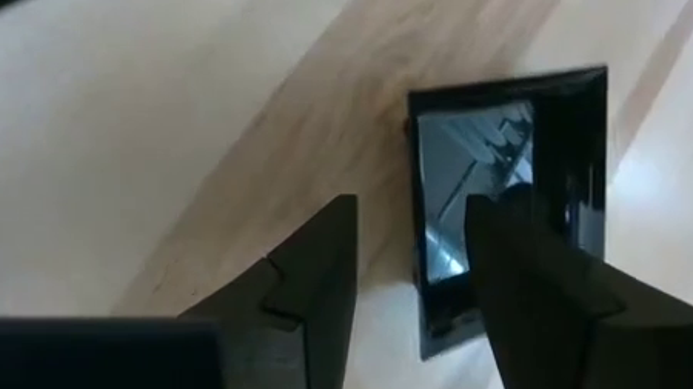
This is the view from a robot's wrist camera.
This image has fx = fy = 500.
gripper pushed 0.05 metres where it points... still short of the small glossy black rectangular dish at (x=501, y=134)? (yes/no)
no

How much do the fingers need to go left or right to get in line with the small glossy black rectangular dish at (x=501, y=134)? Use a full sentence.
The side offset from the fingertips to the small glossy black rectangular dish at (x=501, y=134) works out to 0.024 metres to the right.

